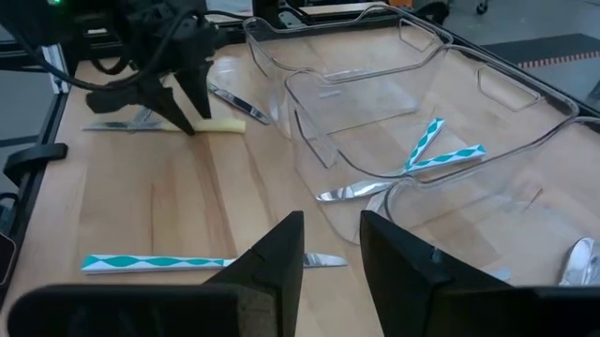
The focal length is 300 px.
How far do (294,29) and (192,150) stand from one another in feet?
1.245

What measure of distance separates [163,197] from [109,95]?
118 millimetres

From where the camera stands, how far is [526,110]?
0.475 metres

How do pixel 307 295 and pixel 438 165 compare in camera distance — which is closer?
pixel 307 295

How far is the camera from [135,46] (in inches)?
12.64

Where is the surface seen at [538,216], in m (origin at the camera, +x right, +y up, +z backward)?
(0.257, -0.051, -0.328)

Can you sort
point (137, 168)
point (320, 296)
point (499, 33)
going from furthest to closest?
point (499, 33)
point (137, 168)
point (320, 296)

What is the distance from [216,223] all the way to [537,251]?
318 mm

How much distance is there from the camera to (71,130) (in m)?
0.394

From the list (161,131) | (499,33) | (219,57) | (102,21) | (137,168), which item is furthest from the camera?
(499,33)

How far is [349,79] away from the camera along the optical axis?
353 millimetres

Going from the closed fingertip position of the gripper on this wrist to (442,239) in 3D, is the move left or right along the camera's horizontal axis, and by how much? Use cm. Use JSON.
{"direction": "right", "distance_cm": 12.9}

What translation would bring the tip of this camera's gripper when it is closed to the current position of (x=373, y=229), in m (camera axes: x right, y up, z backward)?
(0.010, 0.001, 0.020)

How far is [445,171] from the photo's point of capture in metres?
0.370

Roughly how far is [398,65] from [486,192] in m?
0.307

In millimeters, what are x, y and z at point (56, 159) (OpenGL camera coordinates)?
(-289, 12, -354)

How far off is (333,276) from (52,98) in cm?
47.8

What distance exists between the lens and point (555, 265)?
286mm

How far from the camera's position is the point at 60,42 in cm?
27.1

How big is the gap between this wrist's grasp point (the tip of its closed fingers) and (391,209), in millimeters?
234

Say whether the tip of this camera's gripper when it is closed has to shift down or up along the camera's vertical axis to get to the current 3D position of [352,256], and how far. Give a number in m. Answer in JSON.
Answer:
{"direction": "down", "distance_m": 0.062}

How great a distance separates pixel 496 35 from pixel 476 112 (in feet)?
10.469

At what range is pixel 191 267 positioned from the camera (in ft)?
0.863

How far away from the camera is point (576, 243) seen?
0.991ft

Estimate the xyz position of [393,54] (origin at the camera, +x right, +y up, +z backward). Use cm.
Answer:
(17.8, 22.6, -59.5)

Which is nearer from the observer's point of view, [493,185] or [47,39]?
[47,39]

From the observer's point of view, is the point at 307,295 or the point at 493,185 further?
the point at 493,185
